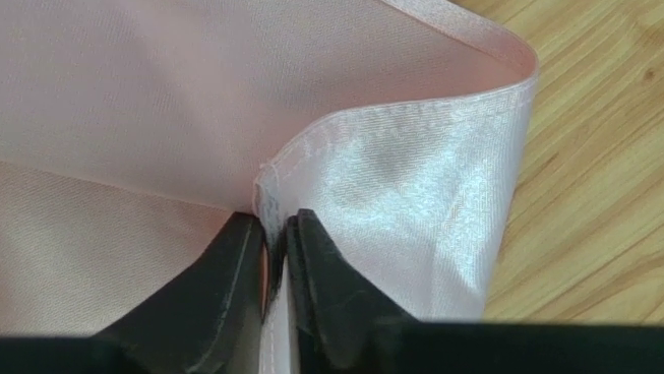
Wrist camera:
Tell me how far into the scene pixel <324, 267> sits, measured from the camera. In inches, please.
~4.2 inches
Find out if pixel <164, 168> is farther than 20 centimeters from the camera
no
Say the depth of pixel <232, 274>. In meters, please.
~0.101 meters
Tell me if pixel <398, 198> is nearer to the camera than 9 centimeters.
no
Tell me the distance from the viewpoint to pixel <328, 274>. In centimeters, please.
~10.2 centimeters
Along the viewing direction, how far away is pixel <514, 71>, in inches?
~7.6 inches
